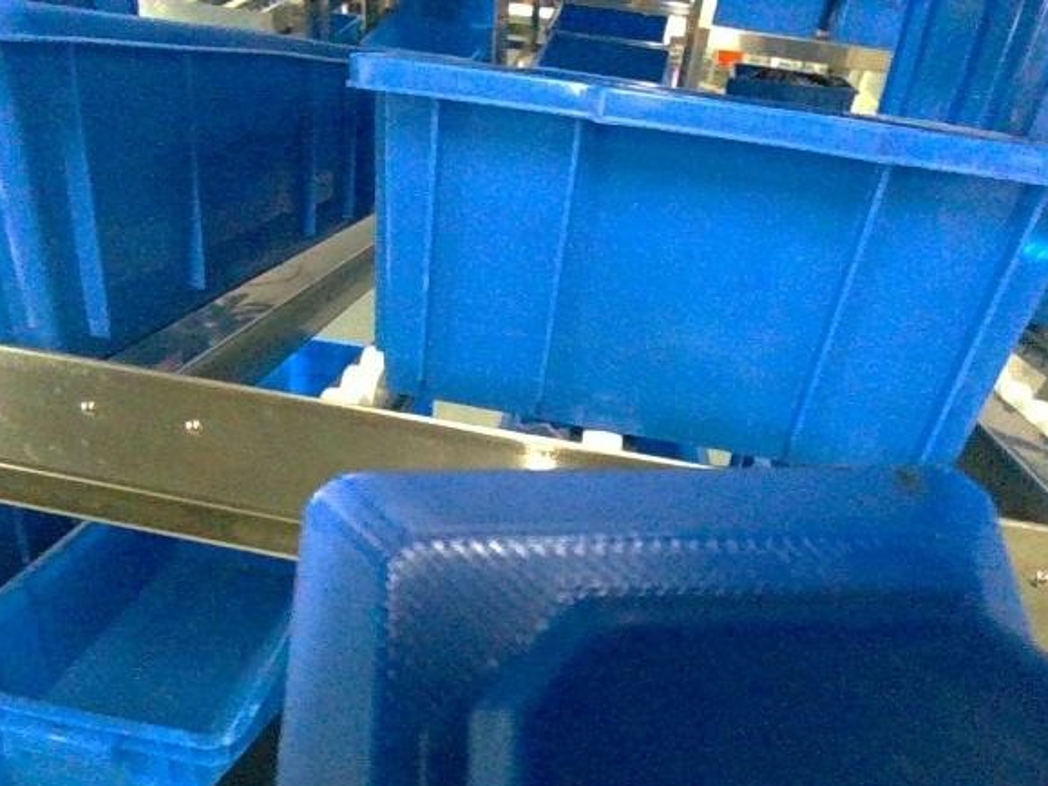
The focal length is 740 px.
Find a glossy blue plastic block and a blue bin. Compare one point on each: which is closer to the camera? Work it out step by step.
Glossy blue plastic block: at (616, 669), depth ~ 5.6 cm
Blue bin: at (837, 325), depth ~ 35.1 cm
Compare the depths: 5.6 < 35.1
Answer: glossy blue plastic block
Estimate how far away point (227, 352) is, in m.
0.447
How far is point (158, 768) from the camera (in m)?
0.651
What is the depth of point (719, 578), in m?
0.065
